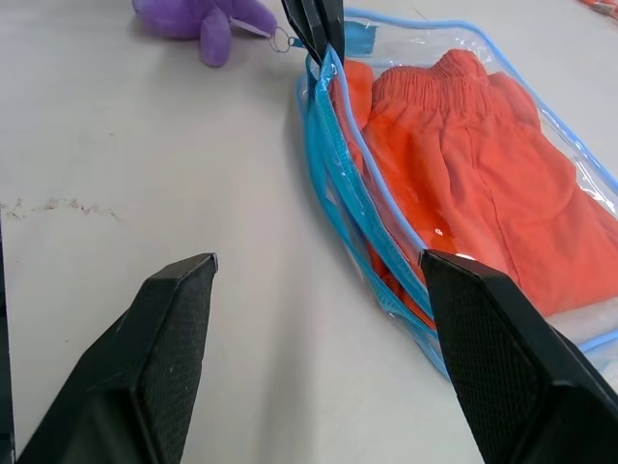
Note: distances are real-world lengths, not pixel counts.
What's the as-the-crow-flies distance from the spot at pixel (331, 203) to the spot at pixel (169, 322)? ~6 in
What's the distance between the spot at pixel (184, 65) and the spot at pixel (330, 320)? ~9 in
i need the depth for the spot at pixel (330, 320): ~8 in
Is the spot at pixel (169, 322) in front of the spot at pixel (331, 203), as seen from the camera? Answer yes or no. yes
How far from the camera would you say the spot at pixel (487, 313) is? ~3 in
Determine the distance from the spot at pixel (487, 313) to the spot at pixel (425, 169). ~6 in
